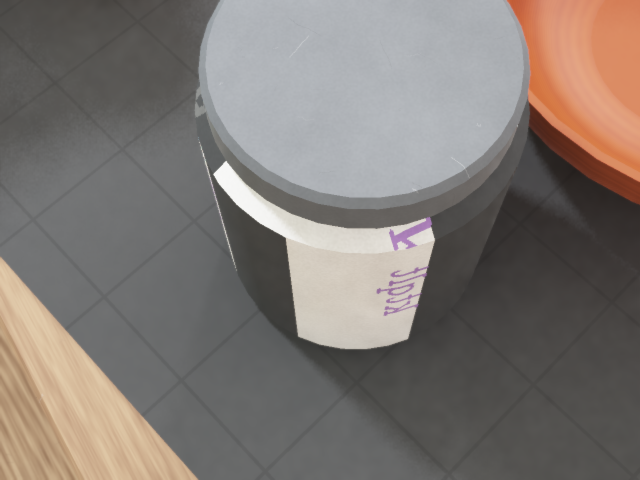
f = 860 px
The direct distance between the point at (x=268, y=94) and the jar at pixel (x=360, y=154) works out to 1 inch.
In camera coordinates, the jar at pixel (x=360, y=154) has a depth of 8 inches.
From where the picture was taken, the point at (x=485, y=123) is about 8 inches away.
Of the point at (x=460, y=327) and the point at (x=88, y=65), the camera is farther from the point at (x=88, y=65).
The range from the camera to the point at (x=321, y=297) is 10 inches.
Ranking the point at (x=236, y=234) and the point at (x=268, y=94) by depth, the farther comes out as the point at (x=236, y=234).
